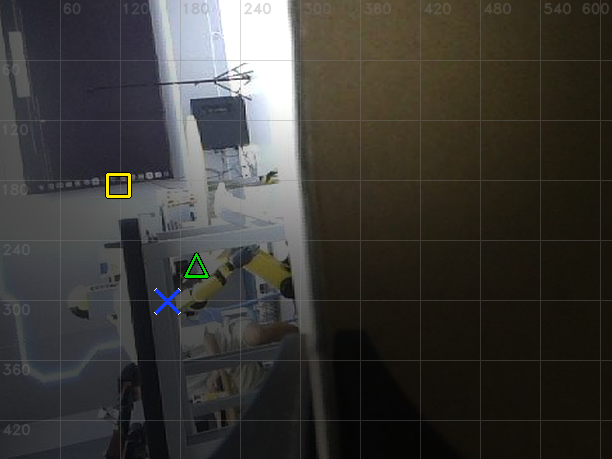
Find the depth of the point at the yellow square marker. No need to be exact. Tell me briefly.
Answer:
Maybe 4.9 metres.
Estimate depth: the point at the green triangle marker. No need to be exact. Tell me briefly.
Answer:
Maybe 3.3 metres.
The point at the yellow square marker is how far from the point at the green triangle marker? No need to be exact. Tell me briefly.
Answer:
Straight line: 1.9 metres.
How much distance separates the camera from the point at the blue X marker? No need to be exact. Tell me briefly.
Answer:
About 1.8 metres.
